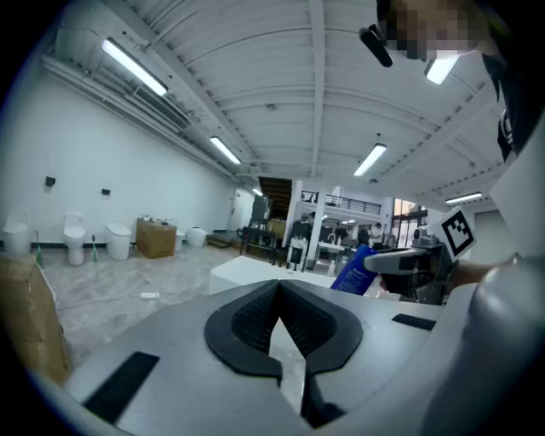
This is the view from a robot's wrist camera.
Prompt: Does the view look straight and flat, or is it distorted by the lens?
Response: It is distorted by a wide fisheye lens, with curved lines and dark rounded corners.

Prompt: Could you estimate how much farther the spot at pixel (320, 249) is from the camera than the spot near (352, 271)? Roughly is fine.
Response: 12ft

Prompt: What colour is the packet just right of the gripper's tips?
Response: Blue

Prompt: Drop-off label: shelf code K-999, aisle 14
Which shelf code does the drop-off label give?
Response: The label gives shelf code K-999.

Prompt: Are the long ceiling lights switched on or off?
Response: The ceiling lights are switched on.

